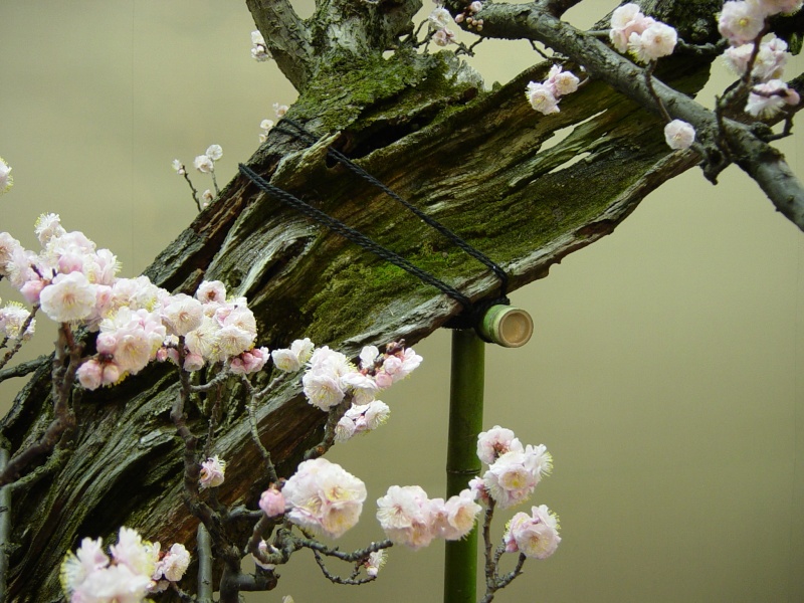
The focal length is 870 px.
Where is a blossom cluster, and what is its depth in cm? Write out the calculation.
Pixel: (348, 379)
Edges: (273, 363), (404, 377)
Size in pixels = sqrt((404 - 273)^2 + (377 - 363)^2) = 132 px
Real size: about 6.2 cm
Depth = focal length * real size / size in pixels = 870 * 6.2 / 132 = 40.9 cm
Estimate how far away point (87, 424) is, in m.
0.56
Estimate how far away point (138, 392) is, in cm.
57.0
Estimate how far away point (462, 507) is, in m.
0.36
